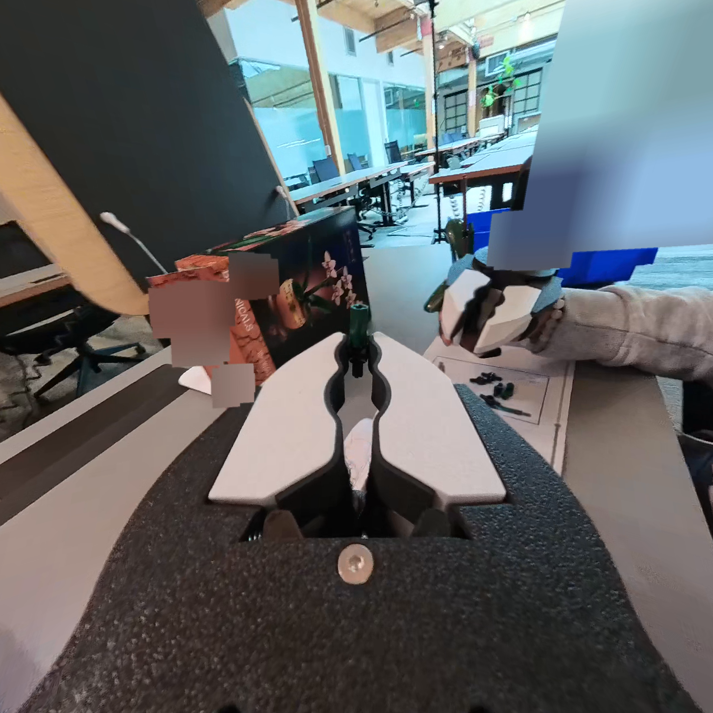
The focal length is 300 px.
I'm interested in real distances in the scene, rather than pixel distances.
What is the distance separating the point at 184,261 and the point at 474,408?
0.316 metres

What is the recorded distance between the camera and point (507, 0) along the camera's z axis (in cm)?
449.9

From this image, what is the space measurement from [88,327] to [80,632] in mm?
2238

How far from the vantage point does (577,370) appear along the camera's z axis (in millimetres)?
344

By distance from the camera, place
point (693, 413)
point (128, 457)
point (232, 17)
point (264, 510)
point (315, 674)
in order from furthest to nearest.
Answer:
1. point (232, 17)
2. point (693, 413)
3. point (128, 457)
4. point (264, 510)
5. point (315, 674)

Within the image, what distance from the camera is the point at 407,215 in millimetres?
4692

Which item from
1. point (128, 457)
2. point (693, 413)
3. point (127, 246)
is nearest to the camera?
point (127, 246)

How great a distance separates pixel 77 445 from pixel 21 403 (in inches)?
95.44

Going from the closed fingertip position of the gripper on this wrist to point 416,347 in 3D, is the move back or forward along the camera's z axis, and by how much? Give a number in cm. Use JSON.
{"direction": "forward", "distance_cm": 29.8}

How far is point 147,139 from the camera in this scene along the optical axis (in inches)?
13.38

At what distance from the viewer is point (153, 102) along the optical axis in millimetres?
348

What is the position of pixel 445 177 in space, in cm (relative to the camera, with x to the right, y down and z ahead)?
(50.7, -101.9, 170.5)

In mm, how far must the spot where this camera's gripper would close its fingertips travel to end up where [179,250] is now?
326

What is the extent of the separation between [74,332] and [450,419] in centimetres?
222.3

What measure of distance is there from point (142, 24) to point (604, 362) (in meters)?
0.649

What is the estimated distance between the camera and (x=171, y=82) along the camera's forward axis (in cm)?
36.6

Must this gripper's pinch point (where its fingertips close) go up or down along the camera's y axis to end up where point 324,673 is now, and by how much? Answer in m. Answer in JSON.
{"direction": "down", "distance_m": 0.050}

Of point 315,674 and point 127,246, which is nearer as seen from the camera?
point 315,674

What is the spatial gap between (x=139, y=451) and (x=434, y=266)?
2.199 ft

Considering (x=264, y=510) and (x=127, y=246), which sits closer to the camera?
(x=264, y=510)

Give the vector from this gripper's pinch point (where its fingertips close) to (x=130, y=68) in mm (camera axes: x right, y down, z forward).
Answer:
(-251, -310, 188)

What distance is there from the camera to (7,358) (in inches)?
106.23

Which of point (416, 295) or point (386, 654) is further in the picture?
point (416, 295)

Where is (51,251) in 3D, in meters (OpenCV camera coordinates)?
(-0.283, -0.097, 0.278)

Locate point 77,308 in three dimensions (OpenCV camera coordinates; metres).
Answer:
(-1.477, -0.255, 1.586)

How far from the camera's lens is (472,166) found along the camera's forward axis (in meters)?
1.805

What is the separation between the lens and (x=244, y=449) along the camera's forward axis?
0.075 meters
